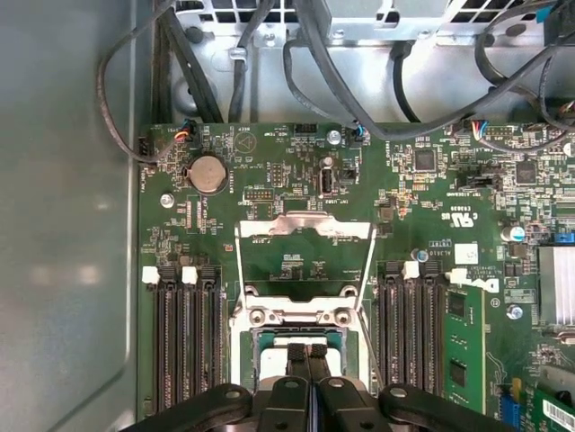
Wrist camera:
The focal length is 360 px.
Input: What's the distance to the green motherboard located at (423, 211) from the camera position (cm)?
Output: 20.1 centimeters
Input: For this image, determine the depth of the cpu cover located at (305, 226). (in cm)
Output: 19.8 centimeters
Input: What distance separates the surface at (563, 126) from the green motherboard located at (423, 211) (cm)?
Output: 8.4 centimeters
